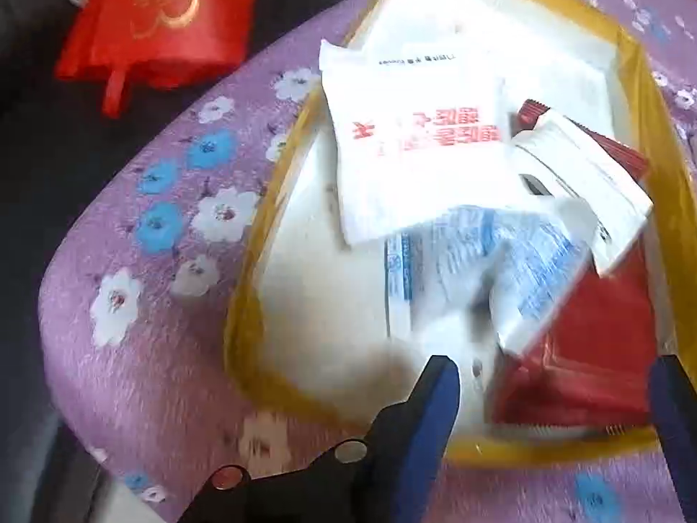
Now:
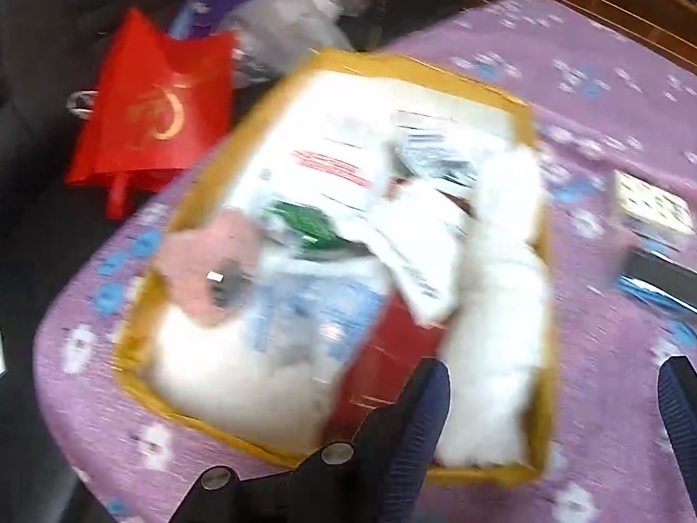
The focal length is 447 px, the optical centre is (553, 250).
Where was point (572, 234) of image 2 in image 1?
hidden
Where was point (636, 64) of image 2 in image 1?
[689, 14]
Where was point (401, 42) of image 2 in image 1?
out of view
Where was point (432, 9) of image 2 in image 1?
out of view
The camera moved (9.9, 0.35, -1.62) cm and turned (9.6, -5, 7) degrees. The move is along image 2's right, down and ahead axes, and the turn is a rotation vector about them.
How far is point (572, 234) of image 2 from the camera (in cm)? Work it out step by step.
In image 1: hidden, so can't triangulate
Estimated depth ~ 33.5 cm
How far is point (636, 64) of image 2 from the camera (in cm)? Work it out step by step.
In image 1: (689, 14)
Lens distortion: too large to triangulate
Estimated depth ~ 67.9 cm
